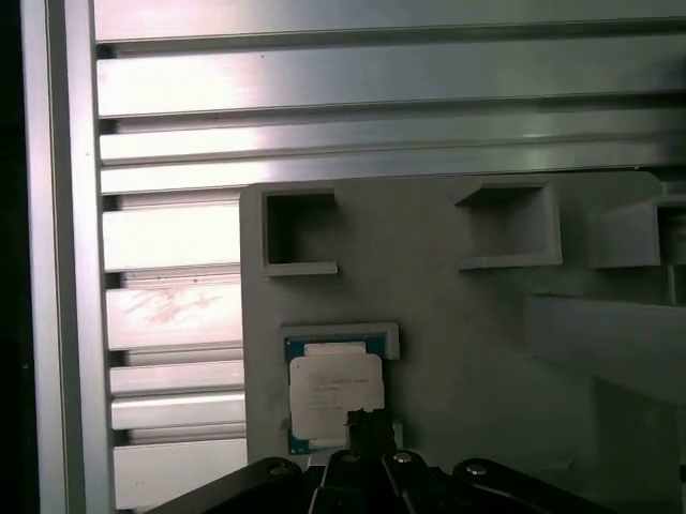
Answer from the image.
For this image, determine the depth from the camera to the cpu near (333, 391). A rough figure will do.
0.19 m
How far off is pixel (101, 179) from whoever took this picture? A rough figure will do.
0.22 m
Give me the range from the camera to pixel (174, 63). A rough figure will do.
0.22 m
